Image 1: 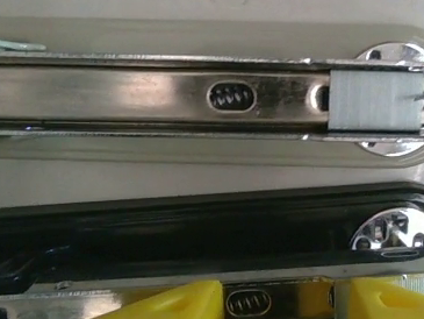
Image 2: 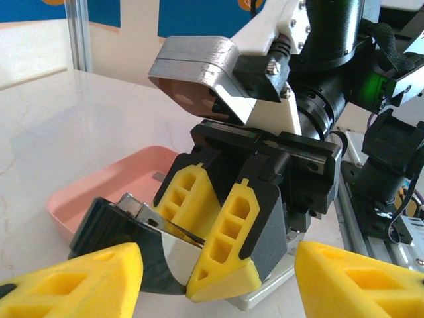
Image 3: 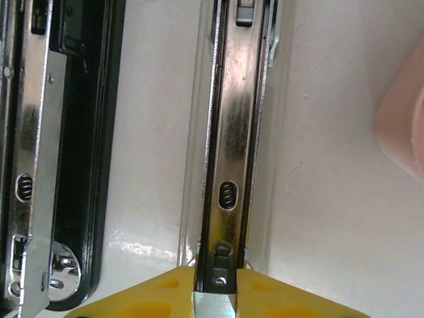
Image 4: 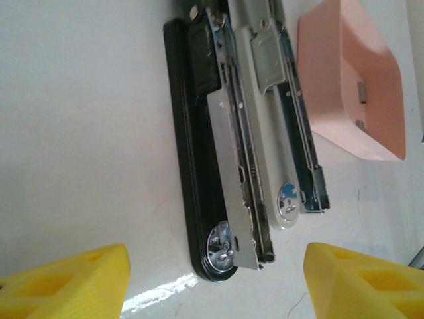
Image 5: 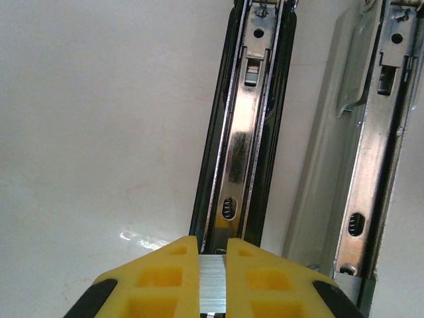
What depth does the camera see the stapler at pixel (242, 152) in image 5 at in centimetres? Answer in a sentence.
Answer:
In camera coordinates, the stapler at pixel (242, 152) in image 5 has a depth of 10.4 centimetres.
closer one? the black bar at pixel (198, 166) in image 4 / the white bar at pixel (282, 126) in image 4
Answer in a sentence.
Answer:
Of the black bar at pixel (198, 166) in image 4 and the white bar at pixel (282, 126) in image 4, the camera is closer to the black bar.
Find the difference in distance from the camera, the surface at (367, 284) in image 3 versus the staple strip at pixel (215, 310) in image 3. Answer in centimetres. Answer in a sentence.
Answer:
The surface at (367, 284) in image 3 is more remote from the camera than the staple strip at pixel (215, 310) in image 3 by 2.8 centimetres.
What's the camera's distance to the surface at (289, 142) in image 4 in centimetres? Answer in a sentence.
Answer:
Looking through the camera, the surface at (289, 142) in image 4 is about 18.3 centimetres away.
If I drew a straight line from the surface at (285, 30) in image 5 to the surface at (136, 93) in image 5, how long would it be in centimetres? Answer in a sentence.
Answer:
The distance from the surface at (285, 30) in image 5 to the surface at (136, 93) in image 5 is 8.1 centimetres.
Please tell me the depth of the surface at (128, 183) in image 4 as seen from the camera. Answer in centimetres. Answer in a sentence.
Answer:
Along the camera's viewing axis, the surface at (128, 183) in image 4 is 12.6 centimetres out.
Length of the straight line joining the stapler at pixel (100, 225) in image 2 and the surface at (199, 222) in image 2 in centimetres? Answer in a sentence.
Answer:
The direct distance between the stapler at pixel (100, 225) in image 2 and the surface at (199, 222) in image 2 works out to 7.8 centimetres.
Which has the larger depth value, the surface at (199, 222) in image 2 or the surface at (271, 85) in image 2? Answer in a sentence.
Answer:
Between the surface at (199, 222) in image 2 and the surface at (271, 85) in image 2, the more distant from the lens is the surface at (199, 222) in image 2.
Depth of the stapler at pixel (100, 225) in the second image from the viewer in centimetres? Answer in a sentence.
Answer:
The distance from the camera to the stapler at pixel (100, 225) in the second image is 9.0 centimetres.
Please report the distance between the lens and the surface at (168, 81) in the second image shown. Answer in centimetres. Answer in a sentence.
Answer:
The range from the camera to the surface at (168, 81) in the second image shown is 11.5 centimetres.
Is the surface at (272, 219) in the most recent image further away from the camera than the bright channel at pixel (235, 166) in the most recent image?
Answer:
yes
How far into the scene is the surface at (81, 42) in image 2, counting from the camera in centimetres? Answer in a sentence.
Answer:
The image puts the surface at (81, 42) in image 2 at a depth of 74.6 centimetres.
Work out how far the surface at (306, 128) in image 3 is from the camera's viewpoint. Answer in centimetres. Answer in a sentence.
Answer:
The depth of the surface at (306, 128) in image 3 is 11.9 centimetres.
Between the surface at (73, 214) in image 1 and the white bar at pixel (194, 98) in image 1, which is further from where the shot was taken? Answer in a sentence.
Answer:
In terms of distance to the camera, between the white bar at pixel (194, 98) in image 1 and the surface at (73, 214) in image 1 the larger belongs to the surface at (73, 214) in image 1.
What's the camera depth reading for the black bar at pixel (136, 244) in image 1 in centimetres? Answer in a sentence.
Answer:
The camera is separated from the black bar at pixel (136, 244) in image 1 by 12.2 centimetres.
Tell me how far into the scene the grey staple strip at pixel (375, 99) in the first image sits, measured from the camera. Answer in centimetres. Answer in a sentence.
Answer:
The scene depth at the grey staple strip at pixel (375, 99) in the first image is 8.7 centimetres.
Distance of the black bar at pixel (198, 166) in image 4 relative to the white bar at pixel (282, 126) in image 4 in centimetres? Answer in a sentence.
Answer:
Taking depth into account, the white bar at pixel (282, 126) in image 4 and the black bar at pixel (198, 166) in image 4 are 7.6 centimetres apart.
